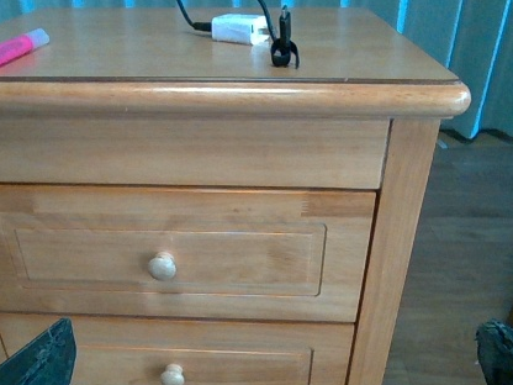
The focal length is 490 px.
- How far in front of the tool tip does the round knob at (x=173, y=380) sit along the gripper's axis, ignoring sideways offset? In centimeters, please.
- Around 28.9 centimeters to go.
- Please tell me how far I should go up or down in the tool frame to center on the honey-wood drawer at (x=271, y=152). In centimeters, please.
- Move 8.0 centimeters down.
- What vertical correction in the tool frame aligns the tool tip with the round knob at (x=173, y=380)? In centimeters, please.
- The gripper should go 33.7 centimeters down.
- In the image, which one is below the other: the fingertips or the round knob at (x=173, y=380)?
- The round knob at (x=173, y=380) appears below the fingertips in the image.
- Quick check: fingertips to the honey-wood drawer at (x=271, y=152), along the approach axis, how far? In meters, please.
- Approximately 0.292 meters.
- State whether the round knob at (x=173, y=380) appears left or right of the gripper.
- Left, no doubt.
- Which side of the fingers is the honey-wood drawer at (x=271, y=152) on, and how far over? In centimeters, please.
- About 2.6 centimeters right.
